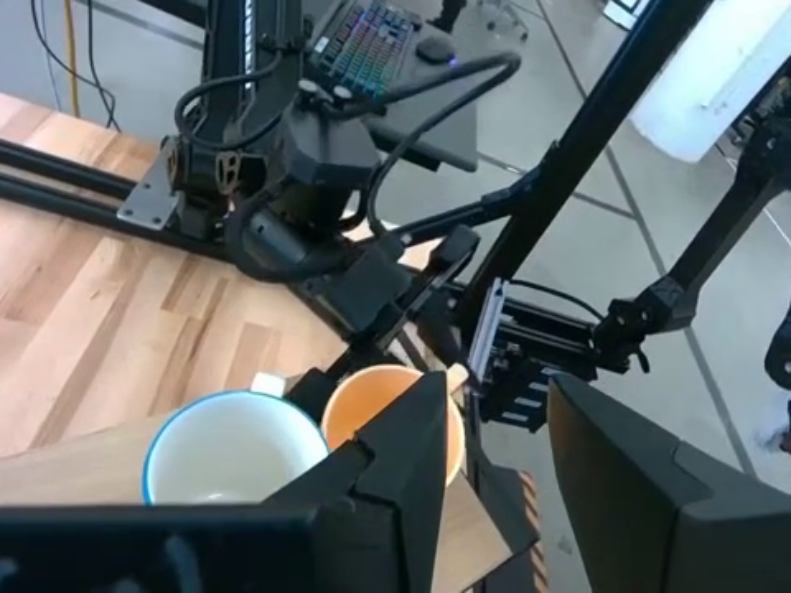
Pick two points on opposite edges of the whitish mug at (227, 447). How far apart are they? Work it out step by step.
Actual size ≈ 8.3 cm
Edges: (147, 449), (325, 445)
Size in pixels = √((325 - 147)² + (449 - 445)²) = 178 px
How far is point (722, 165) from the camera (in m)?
5.164
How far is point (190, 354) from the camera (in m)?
0.556
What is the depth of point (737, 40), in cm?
384.6
